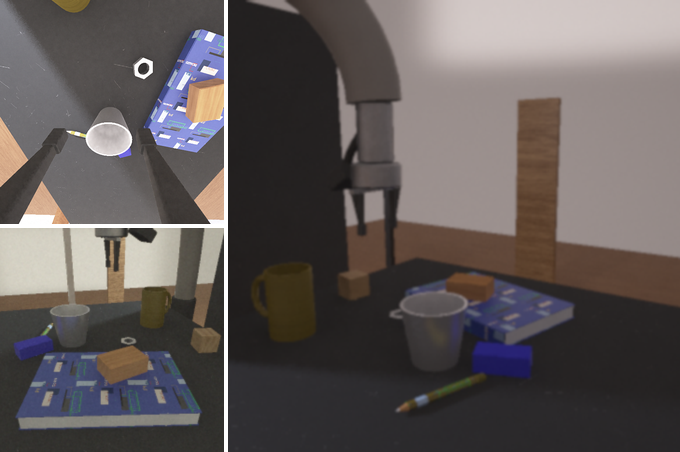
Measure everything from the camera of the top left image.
Which is nearest the camera out of the nut seen at (147, 70) and the cup seen at (109, 133)?
The nearer one is the nut.
the depth at the block seen at (205, 100)? [centimeters]
The camera is 18.2 cm from the block seen at (205, 100).
The surface at (183, 177) from the book seen at (175, 92), distance? [centimeters]
37.7 cm
Can you tell how far the book seen at (175, 92) is from the camera? [centimeters]
Somewhere near 20.7 cm.
I'm trying to tell which is farther from the camera, the surface at (146, 71) or the surface at (2, 140).
It would be the surface at (2, 140).
Give me the depth of the surface at (131, 145). [centimeters]
31.9 cm from the camera.
Tell me which of the surface at (65, 152) and the surface at (203, 11) is more distant from the lens.
Farther: the surface at (65, 152)
